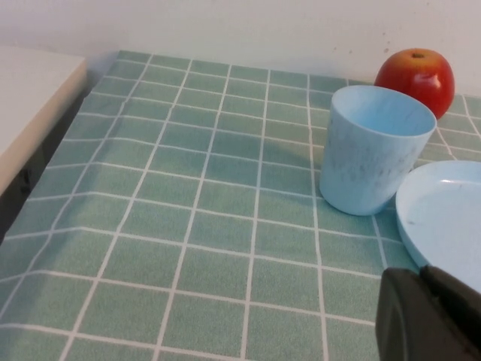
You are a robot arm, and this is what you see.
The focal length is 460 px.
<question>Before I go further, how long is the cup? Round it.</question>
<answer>11 cm</answer>
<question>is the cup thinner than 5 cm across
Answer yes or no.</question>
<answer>no</answer>
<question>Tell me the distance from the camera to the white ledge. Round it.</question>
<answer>46 cm</answer>
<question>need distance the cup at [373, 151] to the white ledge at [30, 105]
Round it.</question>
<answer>34 cm</answer>
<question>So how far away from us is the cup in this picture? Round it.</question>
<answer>33 cm</answer>
